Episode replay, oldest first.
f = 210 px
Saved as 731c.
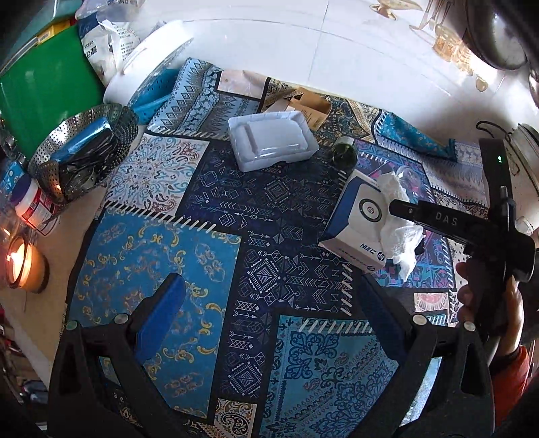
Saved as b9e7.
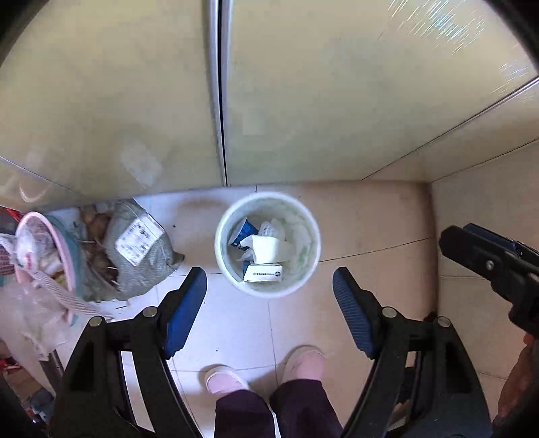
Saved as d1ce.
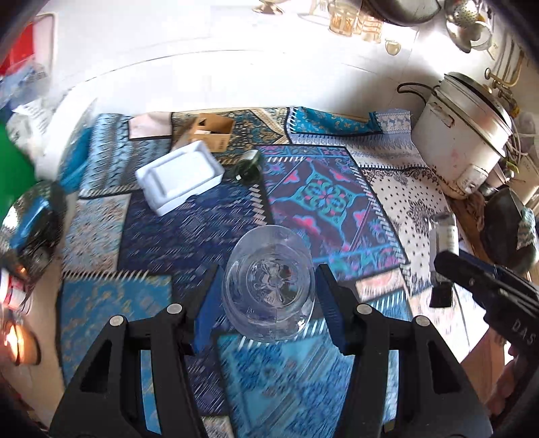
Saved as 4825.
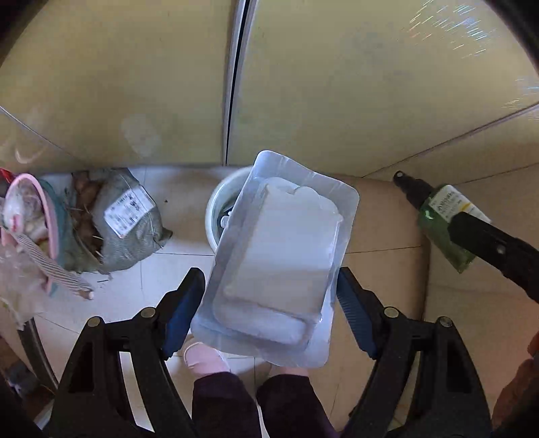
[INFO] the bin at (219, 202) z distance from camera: 0.338 metres
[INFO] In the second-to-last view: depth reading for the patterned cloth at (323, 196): 0.322 metres
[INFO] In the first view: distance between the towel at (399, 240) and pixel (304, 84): 0.336 metres
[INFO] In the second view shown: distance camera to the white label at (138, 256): 0.399 metres
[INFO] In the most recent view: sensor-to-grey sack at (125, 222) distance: 0.375 metres
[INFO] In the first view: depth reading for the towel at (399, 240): 0.192 metres
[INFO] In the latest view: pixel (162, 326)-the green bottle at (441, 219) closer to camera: Pixel (162, 326)
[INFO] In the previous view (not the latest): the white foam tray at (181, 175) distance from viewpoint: 0.265 metres
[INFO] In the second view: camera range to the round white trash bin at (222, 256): 0.332 metres
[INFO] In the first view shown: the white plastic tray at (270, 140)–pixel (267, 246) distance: 0.135 metres
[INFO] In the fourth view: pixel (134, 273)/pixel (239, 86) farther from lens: Pixel (134, 273)
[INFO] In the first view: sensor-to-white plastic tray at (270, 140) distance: 0.255 metres
